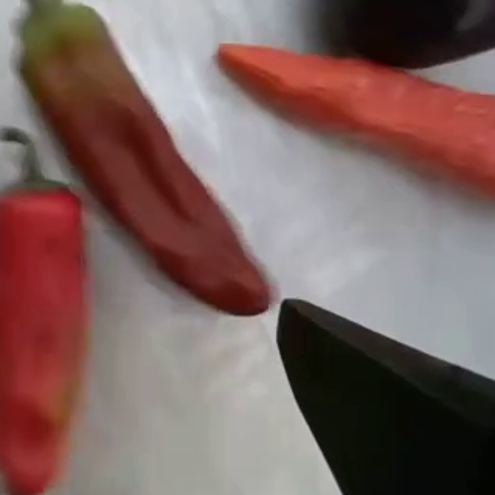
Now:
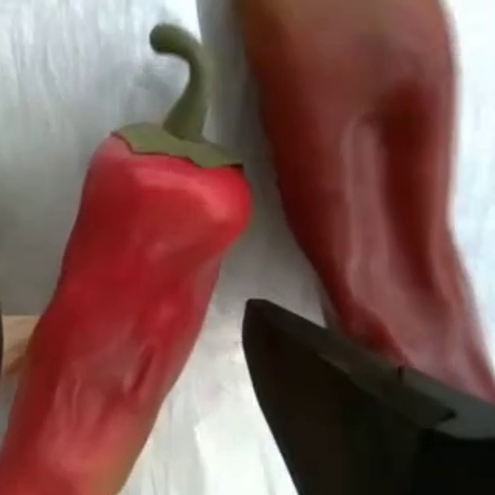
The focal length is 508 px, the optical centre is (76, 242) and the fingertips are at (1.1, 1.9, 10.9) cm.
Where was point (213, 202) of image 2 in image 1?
[56, 209]
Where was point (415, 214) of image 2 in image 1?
[162, 181]
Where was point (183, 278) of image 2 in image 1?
[56, 254]
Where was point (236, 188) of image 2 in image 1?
[67, 199]
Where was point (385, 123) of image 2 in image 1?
[129, 143]
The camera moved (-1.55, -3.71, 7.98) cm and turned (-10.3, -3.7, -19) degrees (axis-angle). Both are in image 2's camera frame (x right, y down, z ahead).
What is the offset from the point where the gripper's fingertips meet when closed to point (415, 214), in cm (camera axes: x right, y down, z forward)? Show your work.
Same point in image 1: (162, 181)
Lens distortion: small
Corrected for the turn = (162, 181) rotated by (10.3, 3.7, 19) degrees = (231, 124)
Shift in x = 231 - 415 = -184 px
Pixels from centre = 231 - 76 = 155 px
Depth = (focal length · move right - pixels from centre · move ahead) / shift = (508 · (-1.55) - 155 · 7.98) / (-184) = (-787.4 - 1236.9) / (-184) = -2024.3 / (-184) = 11.0 cm
Right of the camera = (x - centre x) · depth / focal length = (415 - 76) · 11.0 / 508 = 7.3 cm
Down from the camera = (y - centre y) · depth / focal length = (214 - 242) · 11.0 / 508 = -0.6 cm
Offset = (right, down, depth) - fingertips = (7.3, -0.6, 11.0) - (1.1, 1.9, 10.9) = (6.2, -2.5, 0.1) cm
Would closing now pinch that exact spot? no
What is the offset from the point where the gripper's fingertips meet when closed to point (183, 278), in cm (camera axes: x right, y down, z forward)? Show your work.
Same point in image 1: (56, 254)
Lens distortion: small
Corrected for the turn = (56, 254) rotated by (10.3, 3.7, 19) degrees = (101, 162)
Shift in y = 162 - 278 = -116 px
Pixels from centre = 162 - 242 = -80 px
Depth = (focal length · move down - pixels from centre · move ahead) / shift = (508 · (-3.71) - (-80) · 7.98) / (-116) = (-1884.68 - (-638.4)) / (-116) = -1246.28 / (-116) = 10.7 cm
Right of the camera = (x - centre x) · depth / focal length = (183 - 76) · 10.7 / 508 = 2.3 cm
Down from the camera = (y - centre y) · depth / focal length = (278 - 242) · 10.7 / 508 = 0.8 cm
Offset = (right, down, depth) - fingertips = (2.3, 0.8, 10.7) - (1.1, 1.9, 10.9) = (1.2, -1.1, -0.2) cm
Would closing now pinch that exact spot? maybe
